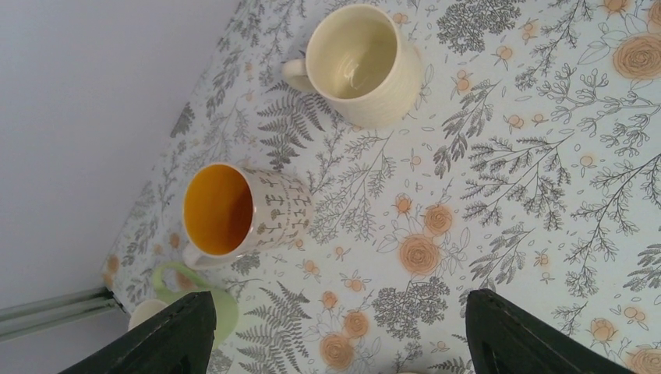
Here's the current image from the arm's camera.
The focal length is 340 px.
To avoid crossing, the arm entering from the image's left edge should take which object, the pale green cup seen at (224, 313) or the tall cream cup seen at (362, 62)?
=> the pale green cup
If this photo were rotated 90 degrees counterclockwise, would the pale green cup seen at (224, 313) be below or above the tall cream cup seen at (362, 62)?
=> below
